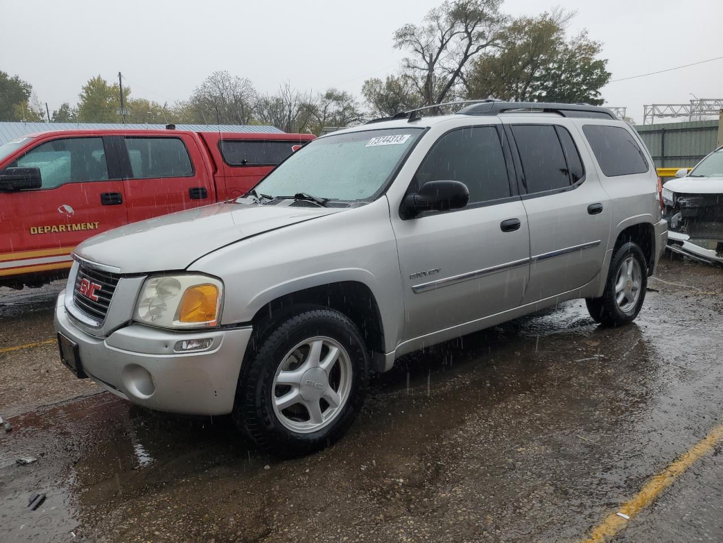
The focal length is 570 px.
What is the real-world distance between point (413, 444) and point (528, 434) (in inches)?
25.2

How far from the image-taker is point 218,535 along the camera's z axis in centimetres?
233

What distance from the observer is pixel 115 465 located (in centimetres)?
288

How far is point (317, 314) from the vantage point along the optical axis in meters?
2.81

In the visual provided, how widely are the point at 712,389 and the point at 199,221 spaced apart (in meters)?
3.32

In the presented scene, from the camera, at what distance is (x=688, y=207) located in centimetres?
782

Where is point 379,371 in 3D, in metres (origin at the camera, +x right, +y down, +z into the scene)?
(0.11, 0.58, 3.30)

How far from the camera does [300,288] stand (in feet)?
9.09

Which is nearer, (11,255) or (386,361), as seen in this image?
(386,361)

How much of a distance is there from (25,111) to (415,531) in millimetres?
80265

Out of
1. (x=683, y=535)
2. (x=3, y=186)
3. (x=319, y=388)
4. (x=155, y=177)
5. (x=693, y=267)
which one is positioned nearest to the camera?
(x=683, y=535)

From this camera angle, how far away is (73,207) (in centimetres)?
594

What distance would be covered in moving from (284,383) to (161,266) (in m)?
0.80

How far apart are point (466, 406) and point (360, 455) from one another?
88 centimetres

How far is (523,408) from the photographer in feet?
11.3

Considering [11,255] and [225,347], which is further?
[11,255]

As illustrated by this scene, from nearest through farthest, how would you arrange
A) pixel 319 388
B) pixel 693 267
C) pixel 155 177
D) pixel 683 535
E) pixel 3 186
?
pixel 683 535 < pixel 319 388 < pixel 3 186 < pixel 155 177 < pixel 693 267

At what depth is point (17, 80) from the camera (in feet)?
233

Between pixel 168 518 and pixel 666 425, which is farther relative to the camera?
pixel 666 425

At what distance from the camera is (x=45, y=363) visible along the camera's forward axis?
4477 millimetres

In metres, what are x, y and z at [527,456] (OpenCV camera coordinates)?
(0.84, 0.93, 2.88)

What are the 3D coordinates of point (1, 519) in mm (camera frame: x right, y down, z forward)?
(-1542, 1062, 2457)

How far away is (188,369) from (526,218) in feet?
7.88
